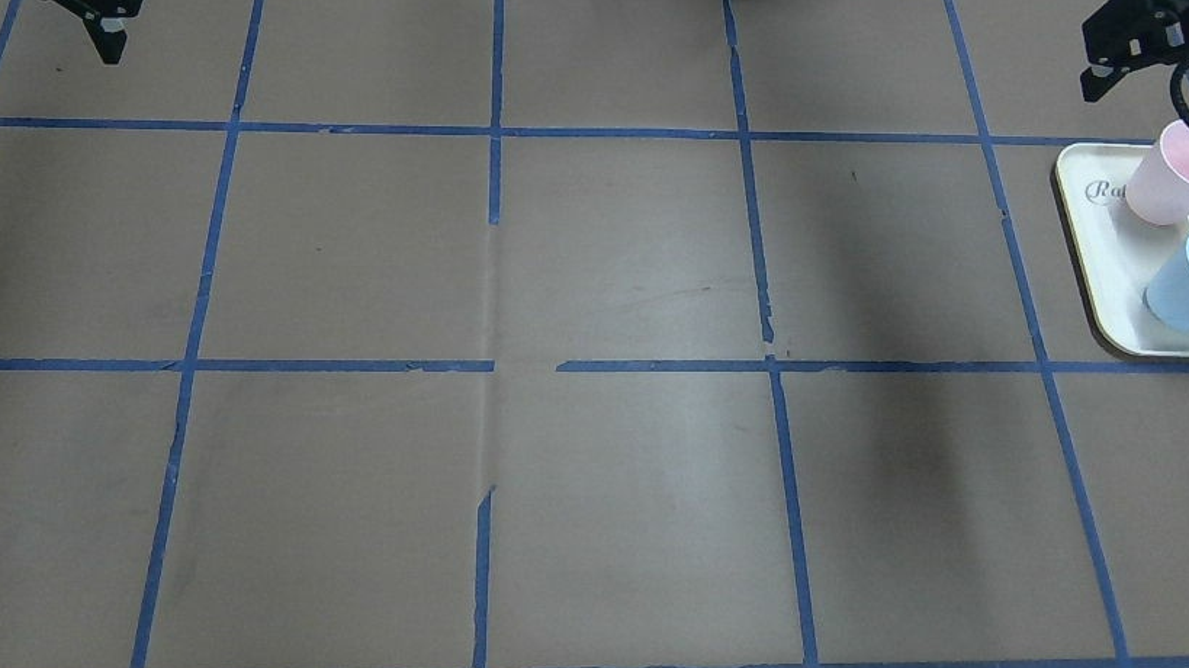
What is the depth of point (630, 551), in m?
0.783
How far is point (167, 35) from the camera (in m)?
1.010
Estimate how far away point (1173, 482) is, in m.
0.833
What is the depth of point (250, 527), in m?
0.777
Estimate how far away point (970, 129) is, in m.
0.996
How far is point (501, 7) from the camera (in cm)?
104.0
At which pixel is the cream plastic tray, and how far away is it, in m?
(1111, 253), 0.936 m
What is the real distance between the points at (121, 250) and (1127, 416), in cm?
88.2
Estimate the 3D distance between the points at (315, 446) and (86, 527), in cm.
17.8
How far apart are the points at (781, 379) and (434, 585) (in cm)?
32.9
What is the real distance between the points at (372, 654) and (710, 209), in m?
0.471
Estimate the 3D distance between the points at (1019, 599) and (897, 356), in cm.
20.7
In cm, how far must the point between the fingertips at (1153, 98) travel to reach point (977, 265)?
29.4
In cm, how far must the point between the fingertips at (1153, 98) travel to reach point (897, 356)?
30.5
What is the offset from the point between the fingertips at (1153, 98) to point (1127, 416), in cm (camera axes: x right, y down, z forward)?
9.2, 24.7, 19.9
